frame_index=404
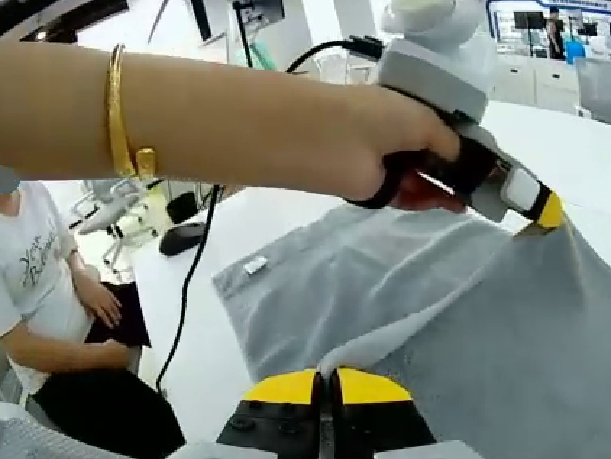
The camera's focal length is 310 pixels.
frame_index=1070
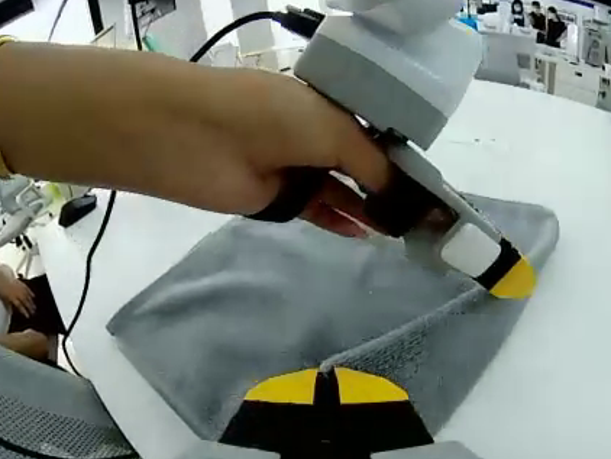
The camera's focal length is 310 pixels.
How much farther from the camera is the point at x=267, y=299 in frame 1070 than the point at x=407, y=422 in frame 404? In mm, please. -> 188 millimeters
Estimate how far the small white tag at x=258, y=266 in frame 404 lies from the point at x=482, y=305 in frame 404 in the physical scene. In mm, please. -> 298 millimeters
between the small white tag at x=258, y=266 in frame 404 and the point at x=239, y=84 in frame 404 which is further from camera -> The small white tag at x=258, y=266 in frame 404
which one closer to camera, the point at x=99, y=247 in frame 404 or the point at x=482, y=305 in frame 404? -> The point at x=482, y=305 in frame 404
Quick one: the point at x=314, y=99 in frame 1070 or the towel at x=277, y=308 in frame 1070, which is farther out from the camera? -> The towel at x=277, y=308 in frame 1070
